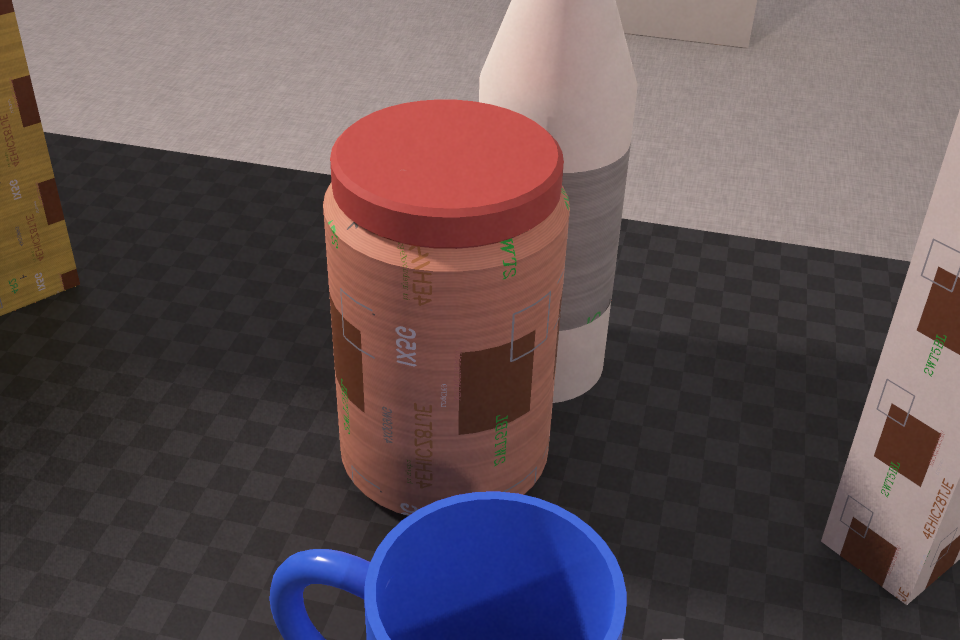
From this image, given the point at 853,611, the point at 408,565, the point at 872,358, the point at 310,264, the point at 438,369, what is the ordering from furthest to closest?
the point at 310,264
the point at 872,358
the point at 853,611
the point at 438,369
the point at 408,565

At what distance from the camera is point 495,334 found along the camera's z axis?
1.206ft

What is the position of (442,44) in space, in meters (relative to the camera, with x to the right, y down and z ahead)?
(-0.100, -0.732, 2.931)

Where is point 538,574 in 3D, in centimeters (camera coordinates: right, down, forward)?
(1.8, 7.7, 33.3)

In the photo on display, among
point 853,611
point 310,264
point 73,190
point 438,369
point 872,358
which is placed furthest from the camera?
point 73,190

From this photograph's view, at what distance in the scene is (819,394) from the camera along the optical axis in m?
0.49

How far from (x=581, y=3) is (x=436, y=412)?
5.95 inches

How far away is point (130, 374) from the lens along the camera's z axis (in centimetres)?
48.9

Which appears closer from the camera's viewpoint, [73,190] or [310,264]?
[310,264]

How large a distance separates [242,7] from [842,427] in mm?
2898

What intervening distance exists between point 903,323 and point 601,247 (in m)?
0.13

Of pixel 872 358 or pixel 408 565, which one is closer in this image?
pixel 408 565

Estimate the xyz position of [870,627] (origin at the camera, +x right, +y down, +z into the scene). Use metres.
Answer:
(0.138, 0.109, 0.391)

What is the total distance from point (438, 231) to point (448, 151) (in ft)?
0.13

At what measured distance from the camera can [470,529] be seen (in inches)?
12.80

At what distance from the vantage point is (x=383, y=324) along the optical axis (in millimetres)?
367

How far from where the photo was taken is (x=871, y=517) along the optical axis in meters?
0.40

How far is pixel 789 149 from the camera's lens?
8.277 ft

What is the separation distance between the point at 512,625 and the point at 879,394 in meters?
0.14

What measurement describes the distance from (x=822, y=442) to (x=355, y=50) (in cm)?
258.0

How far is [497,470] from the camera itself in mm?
409

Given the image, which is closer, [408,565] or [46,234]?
[408,565]

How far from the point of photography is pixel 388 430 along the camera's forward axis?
1.298 ft
